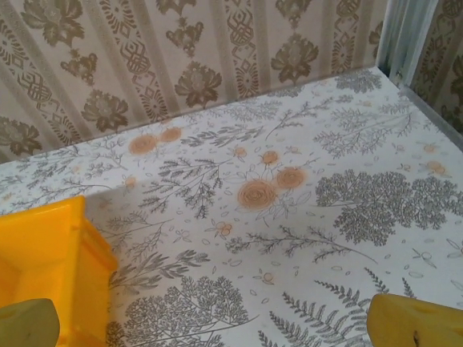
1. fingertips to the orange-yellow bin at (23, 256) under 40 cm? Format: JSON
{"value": true}
